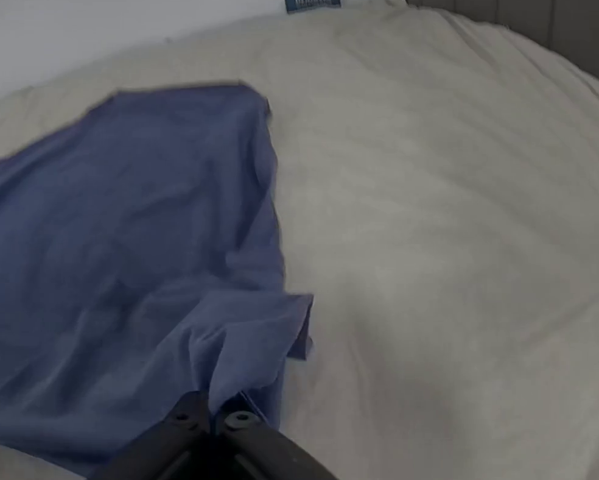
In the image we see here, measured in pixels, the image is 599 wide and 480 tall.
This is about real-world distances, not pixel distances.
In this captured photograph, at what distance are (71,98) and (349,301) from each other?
70.0 cm

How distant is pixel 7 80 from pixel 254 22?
35.56 inches

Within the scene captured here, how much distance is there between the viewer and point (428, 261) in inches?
9.29

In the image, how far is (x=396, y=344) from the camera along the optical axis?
0.20 m

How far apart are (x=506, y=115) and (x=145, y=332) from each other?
0.42 m

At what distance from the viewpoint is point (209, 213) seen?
274mm

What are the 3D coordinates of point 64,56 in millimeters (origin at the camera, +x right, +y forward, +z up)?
(-746, 857, 630)

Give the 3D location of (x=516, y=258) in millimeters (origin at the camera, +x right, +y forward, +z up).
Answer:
(164, 231, -13)

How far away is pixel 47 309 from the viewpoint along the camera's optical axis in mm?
219

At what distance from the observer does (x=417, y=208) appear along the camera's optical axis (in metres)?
0.27

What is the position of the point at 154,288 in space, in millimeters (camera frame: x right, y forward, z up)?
(-101, 226, -35)

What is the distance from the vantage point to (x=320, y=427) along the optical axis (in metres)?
0.17

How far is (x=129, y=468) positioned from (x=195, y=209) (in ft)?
0.78

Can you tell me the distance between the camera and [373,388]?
18.2 cm

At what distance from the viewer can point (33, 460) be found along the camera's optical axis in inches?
5.65

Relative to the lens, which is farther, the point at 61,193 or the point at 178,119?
the point at 178,119

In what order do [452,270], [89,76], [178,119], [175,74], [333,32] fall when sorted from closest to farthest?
[452,270]
[178,119]
[175,74]
[333,32]
[89,76]

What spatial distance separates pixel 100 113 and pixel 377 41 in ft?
1.57

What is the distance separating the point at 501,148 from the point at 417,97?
4.82 inches

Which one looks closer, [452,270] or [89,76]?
[452,270]

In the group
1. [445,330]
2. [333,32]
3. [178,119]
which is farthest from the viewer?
[333,32]

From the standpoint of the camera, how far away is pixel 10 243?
26.8cm
